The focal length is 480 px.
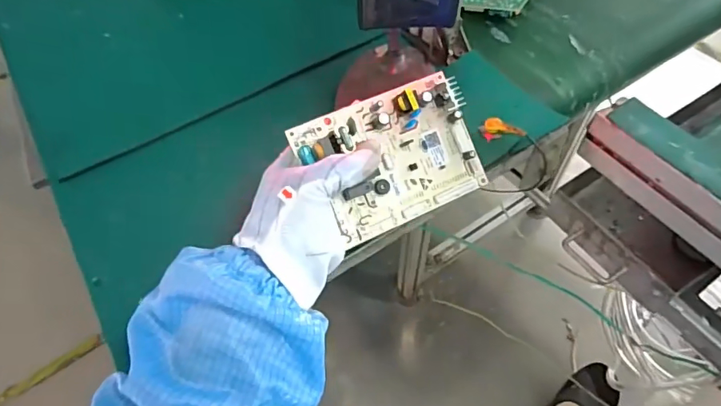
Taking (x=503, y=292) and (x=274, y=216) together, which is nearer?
(x=274, y=216)

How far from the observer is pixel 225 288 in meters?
0.286

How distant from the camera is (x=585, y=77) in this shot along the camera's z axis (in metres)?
0.536

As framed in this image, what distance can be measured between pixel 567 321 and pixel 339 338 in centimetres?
70.8

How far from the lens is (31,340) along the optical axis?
50.32 inches

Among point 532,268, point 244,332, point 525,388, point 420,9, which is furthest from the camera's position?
point 532,268

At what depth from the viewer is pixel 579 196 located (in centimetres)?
56.3

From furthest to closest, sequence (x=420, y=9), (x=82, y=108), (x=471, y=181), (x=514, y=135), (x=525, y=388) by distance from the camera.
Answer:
(x=525, y=388) → (x=82, y=108) → (x=514, y=135) → (x=471, y=181) → (x=420, y=9)

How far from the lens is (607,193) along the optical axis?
1.855 ft

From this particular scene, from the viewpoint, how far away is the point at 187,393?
0.280 metres

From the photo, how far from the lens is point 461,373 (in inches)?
44.26

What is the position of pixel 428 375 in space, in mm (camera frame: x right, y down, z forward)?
(163, 417, 1169)

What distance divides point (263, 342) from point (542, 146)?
33.2 centimetres

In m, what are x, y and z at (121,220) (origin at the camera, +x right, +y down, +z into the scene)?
(-0.209, 0.015, 0.423)

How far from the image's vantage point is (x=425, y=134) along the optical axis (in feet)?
1.275

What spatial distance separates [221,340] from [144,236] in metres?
0.170

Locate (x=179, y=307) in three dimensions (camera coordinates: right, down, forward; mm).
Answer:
(-117, 67, 312)

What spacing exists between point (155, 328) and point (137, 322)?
0.042ft

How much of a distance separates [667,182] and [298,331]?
0.355 metres

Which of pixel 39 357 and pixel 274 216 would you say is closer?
pixel 274 216

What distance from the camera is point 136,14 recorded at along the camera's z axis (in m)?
0.621

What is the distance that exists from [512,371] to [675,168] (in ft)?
2.463

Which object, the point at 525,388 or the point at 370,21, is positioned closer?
the point at 370,21
